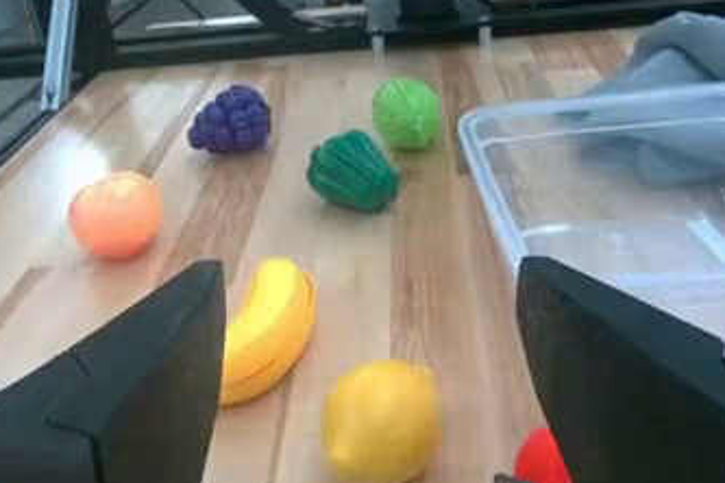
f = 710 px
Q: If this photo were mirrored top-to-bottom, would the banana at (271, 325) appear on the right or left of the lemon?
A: left
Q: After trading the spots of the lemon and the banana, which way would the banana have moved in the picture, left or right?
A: right
